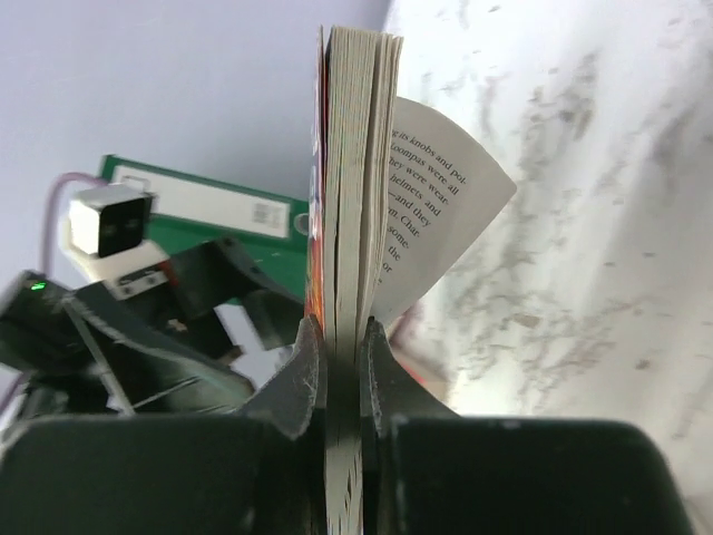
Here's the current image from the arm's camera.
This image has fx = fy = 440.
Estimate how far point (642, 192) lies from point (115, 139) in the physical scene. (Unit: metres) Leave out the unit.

0.666

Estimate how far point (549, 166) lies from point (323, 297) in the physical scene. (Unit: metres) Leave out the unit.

0.255

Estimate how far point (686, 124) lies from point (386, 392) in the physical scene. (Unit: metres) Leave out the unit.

0.243

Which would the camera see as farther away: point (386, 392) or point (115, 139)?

point (115, 139)

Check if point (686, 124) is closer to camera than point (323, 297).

No

